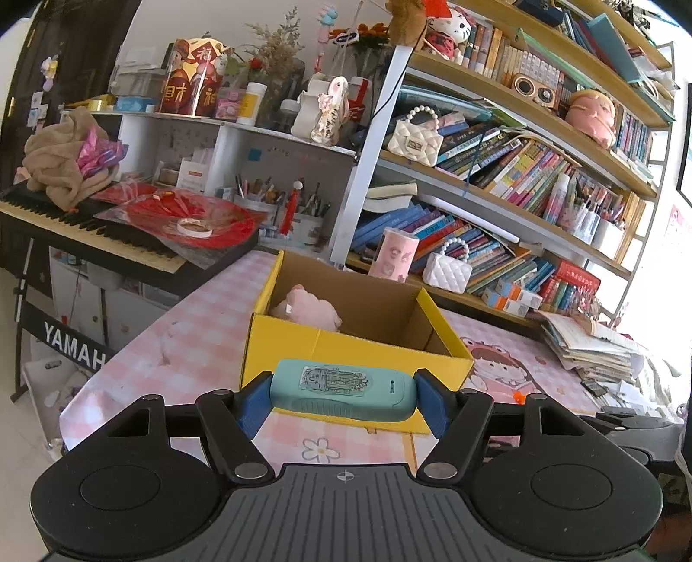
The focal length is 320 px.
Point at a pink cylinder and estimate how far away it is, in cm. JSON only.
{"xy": [397, 248], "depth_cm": 67.1}
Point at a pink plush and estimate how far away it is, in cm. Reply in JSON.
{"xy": [301, 307], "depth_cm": 42.7}
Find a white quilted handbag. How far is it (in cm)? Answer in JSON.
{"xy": [445, 272], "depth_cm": 81.5}
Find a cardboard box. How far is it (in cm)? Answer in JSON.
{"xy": [392, 324], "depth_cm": 53.5}
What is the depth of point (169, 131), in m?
0.957
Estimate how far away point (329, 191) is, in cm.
97.7
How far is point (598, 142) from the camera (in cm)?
62.3
